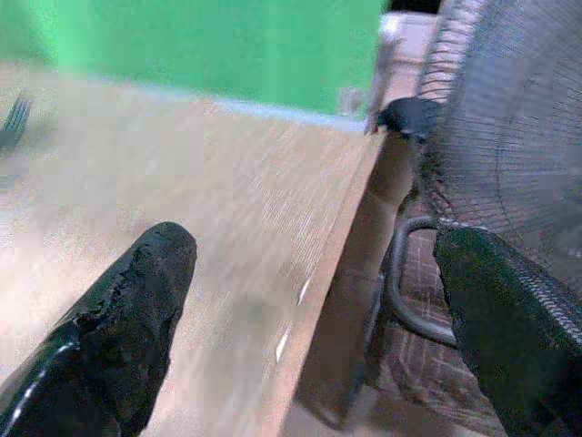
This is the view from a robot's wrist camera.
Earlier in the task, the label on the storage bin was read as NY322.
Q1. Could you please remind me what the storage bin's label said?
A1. The storage bin's label said NY322.

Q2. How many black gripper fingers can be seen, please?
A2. Two black gripper fingers can be seen.

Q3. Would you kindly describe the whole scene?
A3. A light wooden surface fills much of the view, with a bright green panel behind it. On the right, beyond the edge of the surface, there is a dark mesh-like object and a curved grey tube. Dark, shiny shapes reach in from the lower left and right, and a small dark green pronged item is at the left edge.

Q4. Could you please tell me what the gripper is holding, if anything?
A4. The gripper doesn't appear to be holding anything.

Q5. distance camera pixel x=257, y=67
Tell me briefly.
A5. About 32.5 cm.

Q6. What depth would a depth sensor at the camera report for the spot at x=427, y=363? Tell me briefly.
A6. It's 46.5 cm away.

